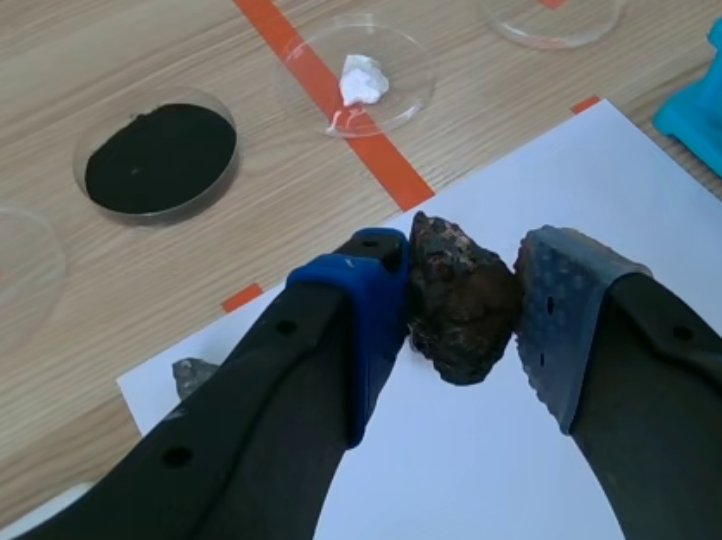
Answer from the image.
1. Farther one, the point at 522,145 or the dark mineral @ 453,316?
Between the point at 522,145 and the dark mineral @ 453,316, the more distant from the lens is the point at 522,145.
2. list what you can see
A gripper, a dark brown rock, a smaller grey rock, white paper, clear round dishes, black powder, a white lump, orange tape, a blue object and a wooden table.
3. How far from the point at 593,183 is the dark mineral @ 453,316 (centimeters)?
The dark mineral @ 453,316 and the point at 593,183 sit about 25.2 cm from each other.
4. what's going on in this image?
A gripper is working over a white sheet of paper on a wooden table, with a dark brown rock between its fingers and some round dishes nearby.
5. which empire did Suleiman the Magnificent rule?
He ruled the Ottoman Empire.
6. Which one is more distant from the lens: the point at 593,183 or the point at 484,420?
Between the point at 593,183 and the point at 484,420, the greater distance from the camera belongs to the point at 593,183.
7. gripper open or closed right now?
It's partly open, with its fingers closed around a rock.
8. How far into the scene is the point at 11,361, counting from the camera (centimeters)?
The point at 11,361 sits 32.6 cm from the camera.
